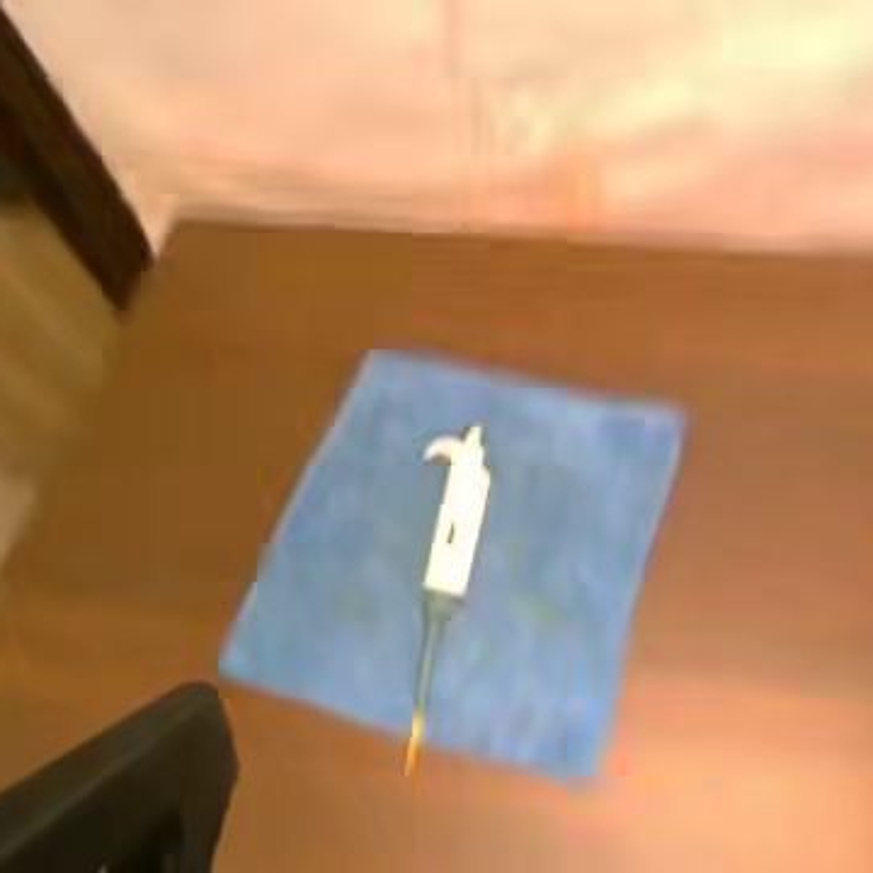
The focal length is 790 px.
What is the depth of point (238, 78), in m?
0.661
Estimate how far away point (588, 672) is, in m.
0.560
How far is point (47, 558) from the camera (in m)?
0.614
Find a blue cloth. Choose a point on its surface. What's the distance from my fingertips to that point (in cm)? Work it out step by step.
Where the fingertips would meet: pixel (552, 730), depth ≈ 9.6 cm
Blue cloth: pixel (580, 447), depth ≈ 64.7 cm
Forward = object depth − fingertip depth = 64.7 − 9.6 = 55.1 cm
Right of the fingertips ≈ 2.5 cm
Down from the fingertips ≈ -2.9 cm
Distance = √(forward² + right² + down²) = √(55.1² + 2.5² + (-2.9)²) = 55.2 cm
